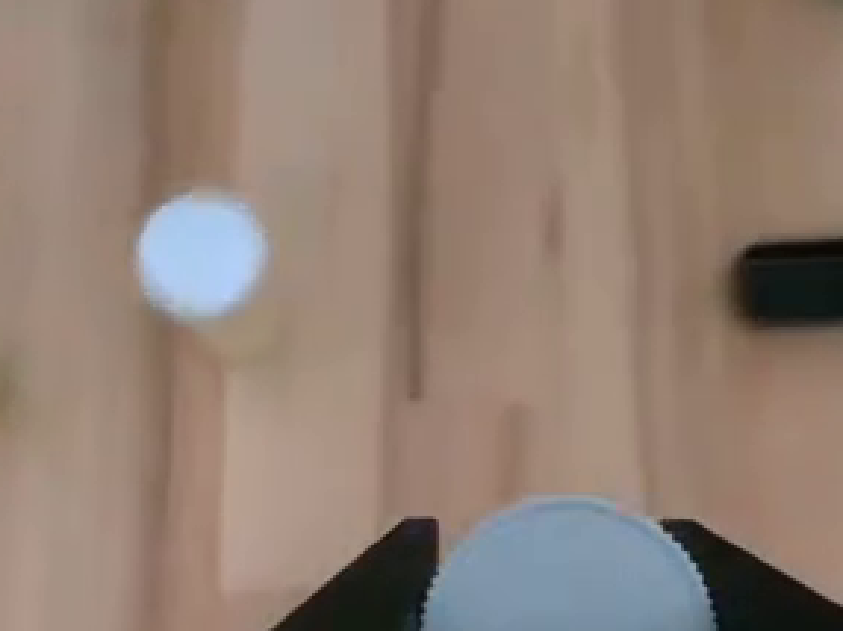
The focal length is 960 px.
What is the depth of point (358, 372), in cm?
26.2
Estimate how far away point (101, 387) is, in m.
0.254
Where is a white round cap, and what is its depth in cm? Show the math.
Location: (201, 249)
Edges: (137, 255), (266, 255)
Apparent span = 266 - 137 = 129 px
Physical span ≈ 2.7 cm
Depth = focal length · physical span / apparent span = 960 · 2.7 / 129 = 20.1 cm
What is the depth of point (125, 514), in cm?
24.8
